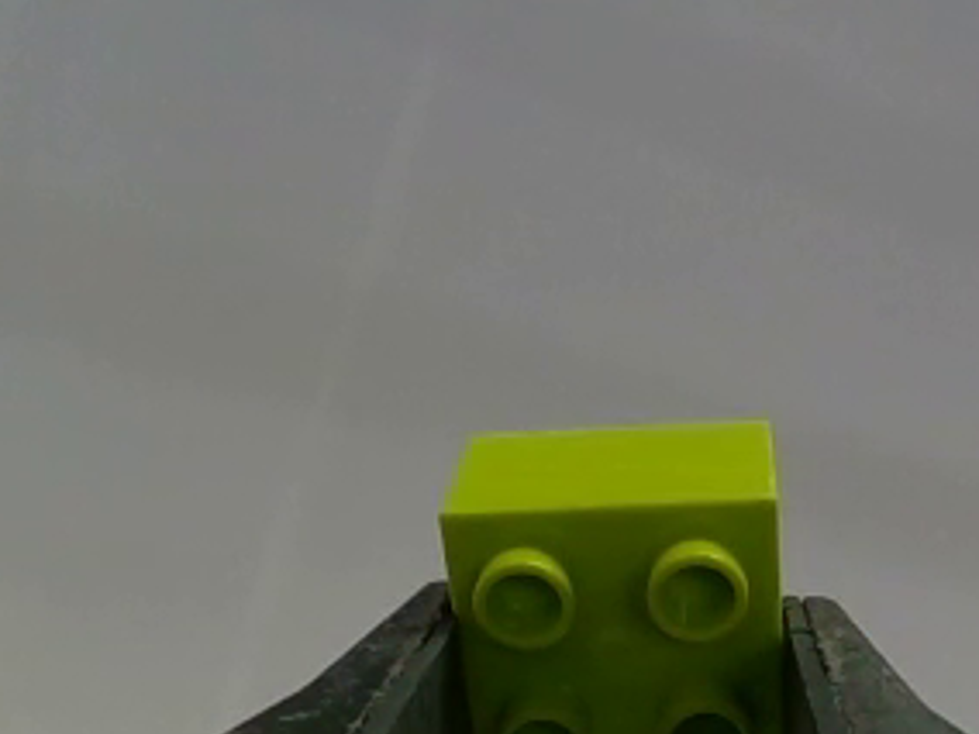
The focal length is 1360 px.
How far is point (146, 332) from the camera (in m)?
0.690
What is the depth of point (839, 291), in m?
0.791
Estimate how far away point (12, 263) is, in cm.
66.0
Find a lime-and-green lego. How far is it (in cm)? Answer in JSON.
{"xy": [611, 553], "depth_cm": 12.5}
